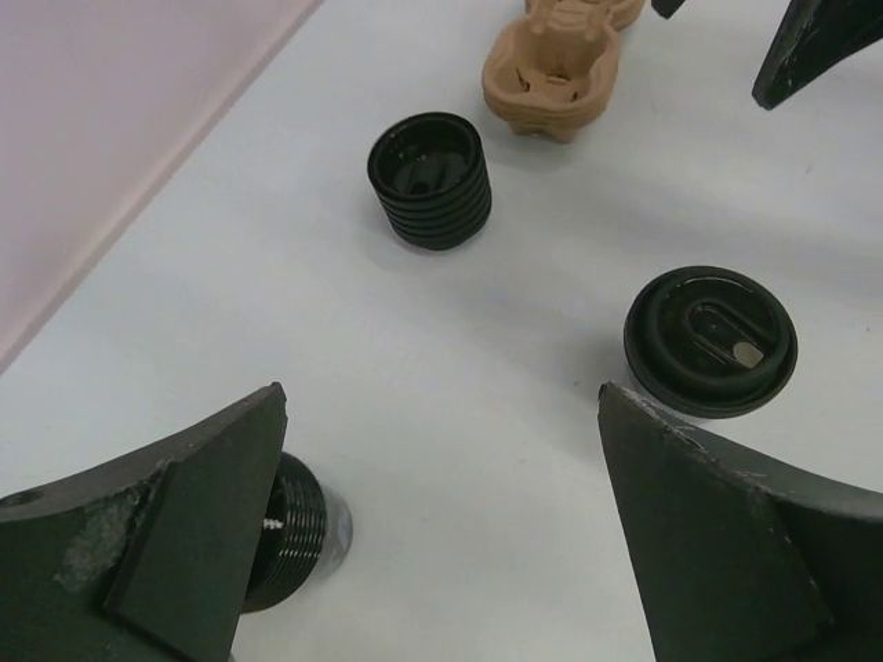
Based on the image, is the black round lid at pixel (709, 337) less than 160 millimetres across? Reply YES or NO. YES
For the lidless black cup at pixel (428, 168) to end up at the black round lid, does it shift right or left? right
Is the lidless black cup too wide for the jaws at an opening of 100 millimetres? Reply YES or NO. NO
Along the camera's depth axis, is the black round lid closer or farther than the lidless black cup? closer
